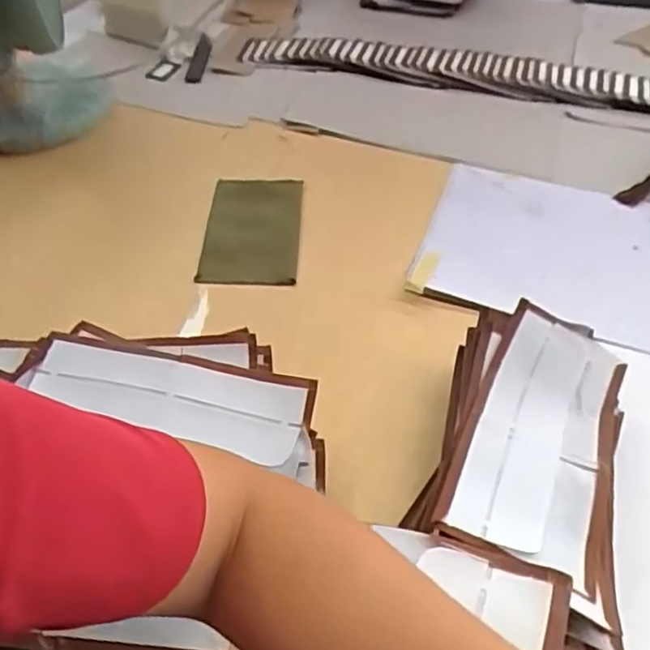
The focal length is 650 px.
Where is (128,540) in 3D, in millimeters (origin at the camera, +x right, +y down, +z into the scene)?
(-77, 85, 255)

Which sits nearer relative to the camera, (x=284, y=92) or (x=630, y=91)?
(x=630, y=91)

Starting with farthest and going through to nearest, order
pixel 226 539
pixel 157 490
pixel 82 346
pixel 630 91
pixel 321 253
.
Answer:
1. pixel 630 91
2. pixel 321 253
3. pixel 82 346
4. pixel 226 539
5. pixel 157 490

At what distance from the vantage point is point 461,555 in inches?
14.01

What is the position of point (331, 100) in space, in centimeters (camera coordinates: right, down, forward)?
(1.1, -35.3, 101.9)

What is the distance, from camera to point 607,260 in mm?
742

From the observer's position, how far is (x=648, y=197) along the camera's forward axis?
793 millimetres

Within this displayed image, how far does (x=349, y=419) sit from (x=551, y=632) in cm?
28.4

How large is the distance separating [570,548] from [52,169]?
2.353 feet

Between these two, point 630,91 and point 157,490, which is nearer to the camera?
point 157,490

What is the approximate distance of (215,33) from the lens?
1.164 m

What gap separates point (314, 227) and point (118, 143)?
282 millimetres

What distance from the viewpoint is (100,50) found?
1.017 metres

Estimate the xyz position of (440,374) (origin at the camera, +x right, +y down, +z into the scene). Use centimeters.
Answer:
(10.7, 4.6, 60.2)

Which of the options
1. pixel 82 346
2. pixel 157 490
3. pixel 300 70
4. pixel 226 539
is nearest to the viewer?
pixel 157 490

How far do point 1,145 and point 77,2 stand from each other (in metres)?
0.449

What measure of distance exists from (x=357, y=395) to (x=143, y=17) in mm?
765

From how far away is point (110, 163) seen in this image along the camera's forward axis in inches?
32.01

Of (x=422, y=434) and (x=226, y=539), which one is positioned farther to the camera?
(x=422, y=434)

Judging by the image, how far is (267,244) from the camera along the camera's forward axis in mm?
732

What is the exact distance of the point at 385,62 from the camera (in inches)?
38.24

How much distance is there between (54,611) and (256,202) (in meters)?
0.609

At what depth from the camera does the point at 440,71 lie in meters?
0.956
